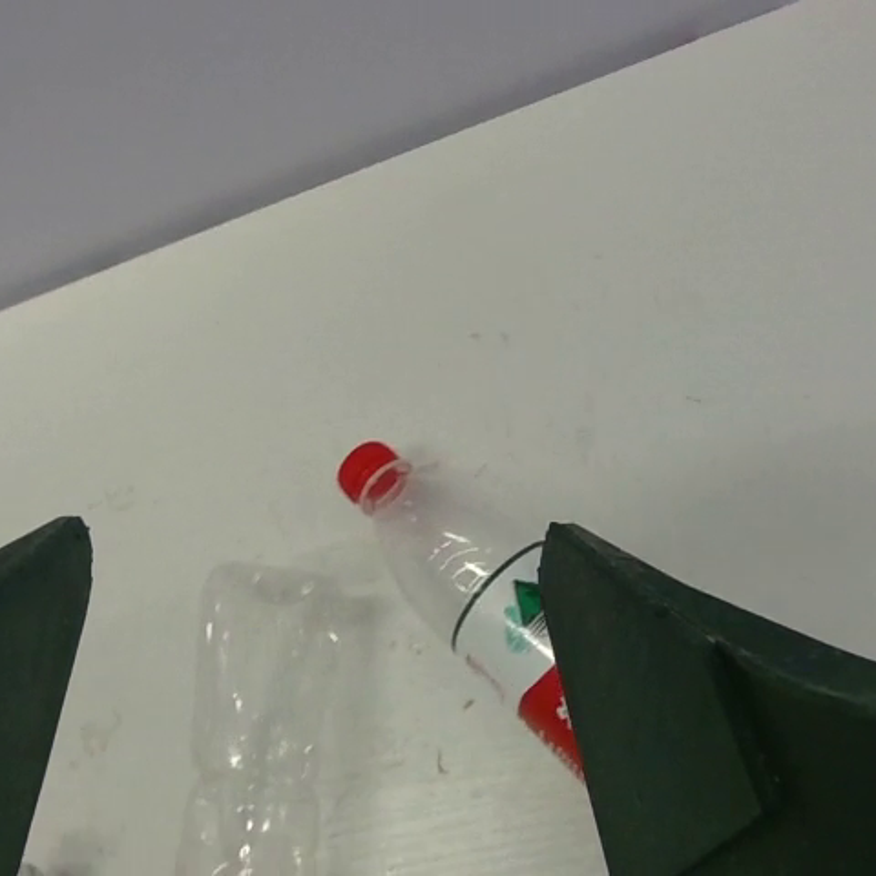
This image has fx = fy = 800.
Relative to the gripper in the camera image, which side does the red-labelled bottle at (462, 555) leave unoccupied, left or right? Left
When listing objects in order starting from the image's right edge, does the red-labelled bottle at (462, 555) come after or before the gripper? Before
